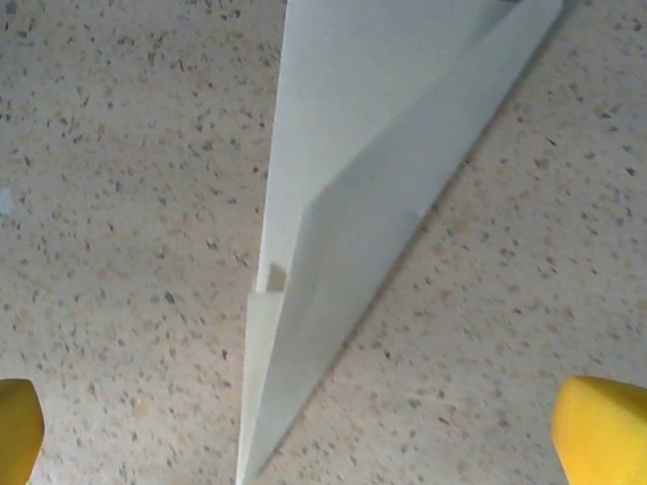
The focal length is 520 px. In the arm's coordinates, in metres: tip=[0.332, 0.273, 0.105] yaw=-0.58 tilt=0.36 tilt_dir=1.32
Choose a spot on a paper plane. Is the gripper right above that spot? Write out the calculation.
Paper plane: pixel (359, 169)
Going straight down, the gripper lands at: (325, 280)
Error right in the image ≈ 0.012 m
Error up in the image ≈ 0.040 m
Image right, in the arm's axes = (cos(yaw), sin(yaw)) = (cos(-0.58), sin(-0.58)) = (0.836, -0.548)
Image up, in the arm's axes = (-sin(yaw), cos(yaw)) = (0.548, 0.836)
Move = error right × image right + error up × image up = 0.012 × (0.836, -0.548) + 0.040 × (0.548, 0.836) = (0.032, 0.027) m
New position = tip + move = (0.332, 0.273) + (0.032, 0.027) = (0.364, 0.300) m
Distance to move = √(0.032² + 0.027²) = 0.042 m
Lined up (within 0.02 m)? 0.042 ≥ 0.02, so no
